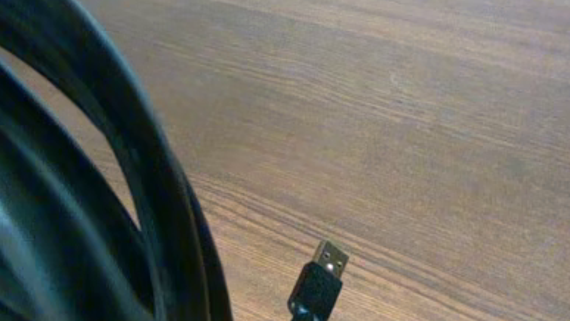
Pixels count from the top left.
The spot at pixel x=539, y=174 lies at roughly 18 in from the camera.
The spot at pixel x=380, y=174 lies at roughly 19 in from the camera.
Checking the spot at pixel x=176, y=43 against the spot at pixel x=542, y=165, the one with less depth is the spot at pixel x=542, y=165.
